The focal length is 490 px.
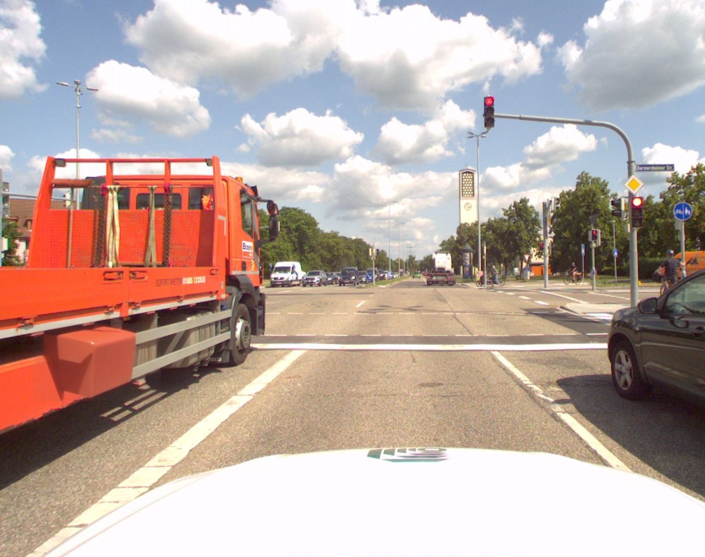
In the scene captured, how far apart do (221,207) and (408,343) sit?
14.3 ft

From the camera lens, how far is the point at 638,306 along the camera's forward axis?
15.0ft

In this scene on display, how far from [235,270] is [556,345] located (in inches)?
226

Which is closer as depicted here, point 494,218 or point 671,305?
point 671,305

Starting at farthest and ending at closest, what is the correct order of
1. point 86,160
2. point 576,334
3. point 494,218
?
point 494,218 → point 576,334 → point 86,160

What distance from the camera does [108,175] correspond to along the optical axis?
23.1 ft

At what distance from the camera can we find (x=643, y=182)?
1221 centimetres

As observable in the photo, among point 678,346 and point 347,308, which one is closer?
point 678,346

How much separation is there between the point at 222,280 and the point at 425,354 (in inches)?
138

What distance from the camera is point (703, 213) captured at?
3592 cm

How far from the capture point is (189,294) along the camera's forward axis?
574 centimetres

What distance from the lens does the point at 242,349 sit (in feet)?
25.8

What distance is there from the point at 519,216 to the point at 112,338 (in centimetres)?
5774

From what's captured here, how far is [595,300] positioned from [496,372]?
43.5 feet

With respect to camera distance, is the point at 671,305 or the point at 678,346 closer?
the point at 678,346

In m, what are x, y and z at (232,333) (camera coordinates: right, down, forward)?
(-1.66, 0.76, 7.09)

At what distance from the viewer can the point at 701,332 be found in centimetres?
380

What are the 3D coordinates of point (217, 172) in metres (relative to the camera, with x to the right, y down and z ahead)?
(-1.78, -1.41, 6.67)

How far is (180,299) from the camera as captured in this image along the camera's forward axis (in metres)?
5.46

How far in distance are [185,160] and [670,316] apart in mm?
6157

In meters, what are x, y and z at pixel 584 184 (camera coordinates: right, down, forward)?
(29.14, -11.59, 57.87)

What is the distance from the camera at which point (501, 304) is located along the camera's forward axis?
57.0 feet

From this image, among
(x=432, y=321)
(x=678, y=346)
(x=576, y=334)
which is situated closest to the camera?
(x=678, y=346)
